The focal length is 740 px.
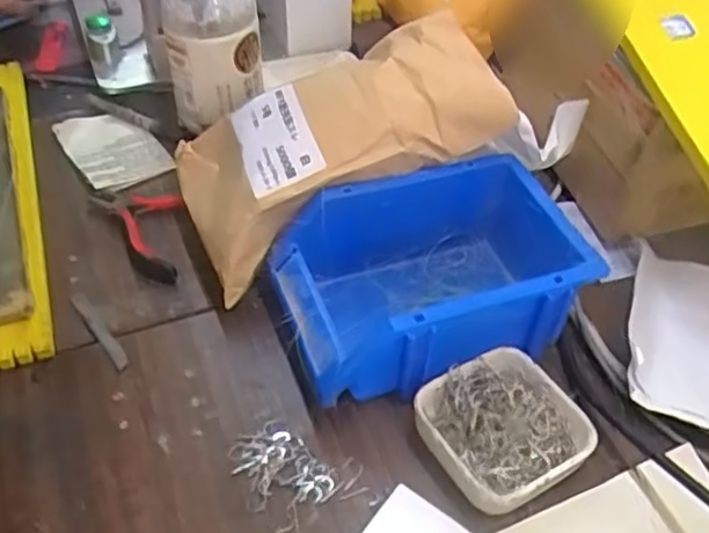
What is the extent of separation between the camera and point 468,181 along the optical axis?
19.52 inches

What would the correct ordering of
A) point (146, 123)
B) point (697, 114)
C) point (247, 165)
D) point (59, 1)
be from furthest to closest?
point (59, 1), point (146, 123), point (247, 165), point (697, 114)

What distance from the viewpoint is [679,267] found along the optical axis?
52.4cm

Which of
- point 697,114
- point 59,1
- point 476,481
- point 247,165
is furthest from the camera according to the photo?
point 59,1

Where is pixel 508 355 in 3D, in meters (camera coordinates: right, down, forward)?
(0.093, 0.054, 0.453)

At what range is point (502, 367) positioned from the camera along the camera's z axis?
1.468 ft

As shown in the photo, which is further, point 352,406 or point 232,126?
point 232,126

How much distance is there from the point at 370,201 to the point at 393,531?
0.203 metres

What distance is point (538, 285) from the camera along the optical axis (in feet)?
1.403

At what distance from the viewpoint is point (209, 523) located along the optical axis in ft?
1.325

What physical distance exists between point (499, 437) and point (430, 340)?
0.066m

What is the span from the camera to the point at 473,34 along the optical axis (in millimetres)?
691

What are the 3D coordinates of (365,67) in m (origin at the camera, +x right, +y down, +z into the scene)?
(0.007, -0.134, 0.498)

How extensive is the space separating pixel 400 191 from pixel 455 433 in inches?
6.27

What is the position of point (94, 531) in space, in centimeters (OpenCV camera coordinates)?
(-13.9, 14.1, 40.0)

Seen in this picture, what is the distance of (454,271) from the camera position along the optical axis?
1.788 ft

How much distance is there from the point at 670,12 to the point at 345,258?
0.278 metres

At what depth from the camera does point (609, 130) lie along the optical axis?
0.517 metres

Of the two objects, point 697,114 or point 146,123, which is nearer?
point 697,114

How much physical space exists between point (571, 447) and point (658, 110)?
0.706 feet

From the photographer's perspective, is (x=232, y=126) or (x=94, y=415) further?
(x=232, y=126)

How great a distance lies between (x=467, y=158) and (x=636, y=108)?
0.115 meters

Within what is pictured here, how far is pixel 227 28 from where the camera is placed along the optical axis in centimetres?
56.7
